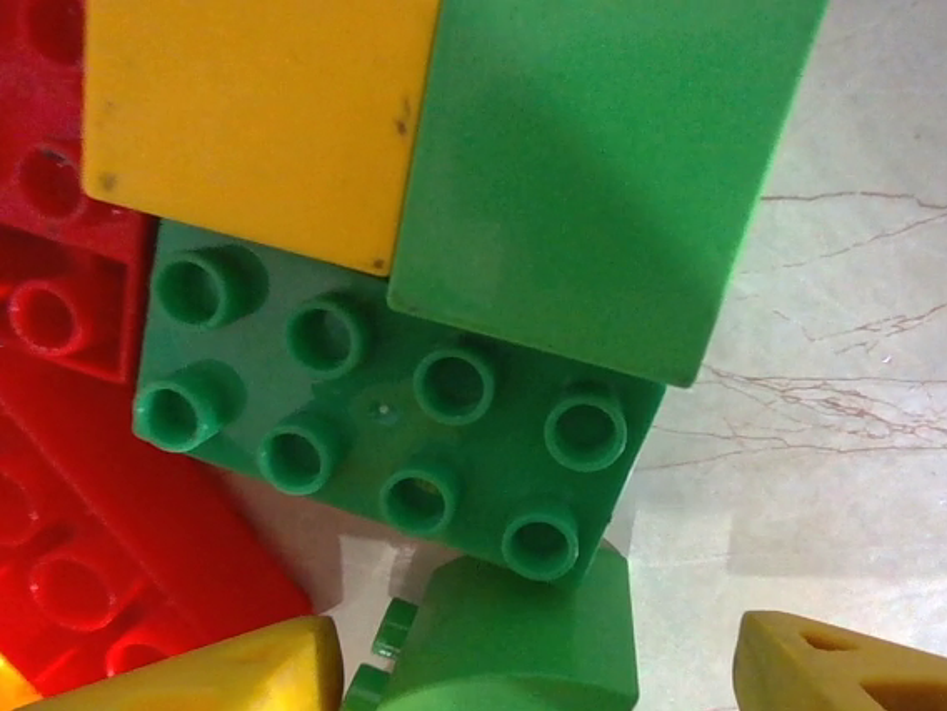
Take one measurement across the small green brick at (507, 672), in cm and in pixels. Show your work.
True span ~ 3.0 cm
Endpoints: (392, 672), (636, 672)
Span in pixels = 636 - 392 = 244 px
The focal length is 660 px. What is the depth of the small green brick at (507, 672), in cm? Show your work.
Depth = focal length * true span / span in pixels = 660 * 3.0 / 244 = 8.1 cm
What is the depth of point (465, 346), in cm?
7.4
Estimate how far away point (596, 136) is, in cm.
5.8
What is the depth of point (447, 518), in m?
0.081
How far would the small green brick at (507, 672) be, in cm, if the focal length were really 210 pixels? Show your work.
Depth = focal length * true span / span in pixels = 210 * 3.0 / 244 = 2.6 cm
